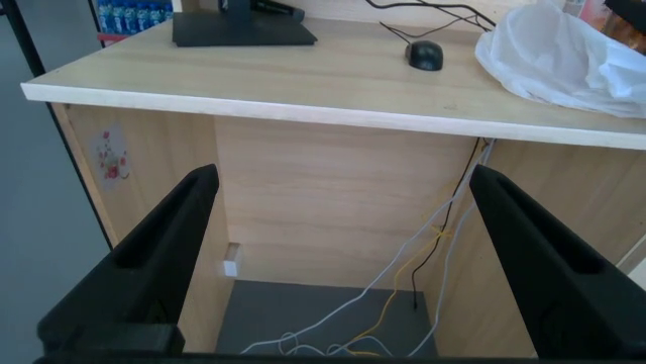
Is it point (322,119) or point (567,286) that's farther from the camera?
(a) point (567,286)
(b) point (322,119)

b

How far from the camera would you say point (355,271) is?
(a) 3.658 metres
(b) 2.160 metres
(c) 1.276 metres
(d) 0.753 metres

c

Guess how far point (386,184) is from the lens.
(a) 1.019 metres
(b) 0.640 metres

a

Less than 0.8 metres between the lens and point (354,82)?
(a) Yes
(b) No

a

